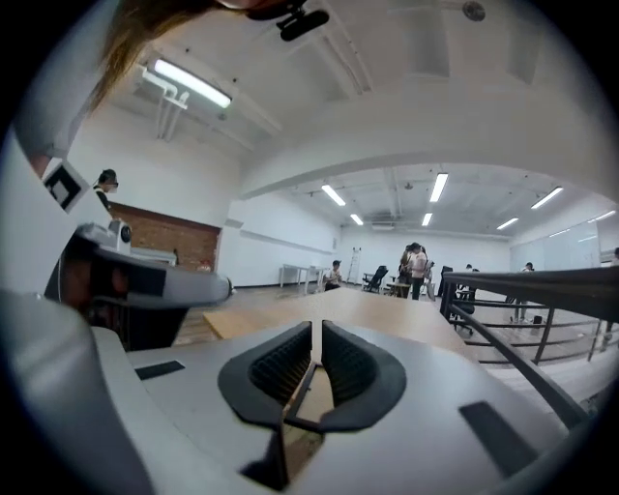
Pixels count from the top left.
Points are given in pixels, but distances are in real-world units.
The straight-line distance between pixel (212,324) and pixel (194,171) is 3.3m.
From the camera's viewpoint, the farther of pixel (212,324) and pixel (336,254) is pixel (336,254).
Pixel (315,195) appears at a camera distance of 4.8m.
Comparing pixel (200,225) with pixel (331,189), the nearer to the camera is pixel (200,225).
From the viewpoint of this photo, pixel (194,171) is 2.2m away.
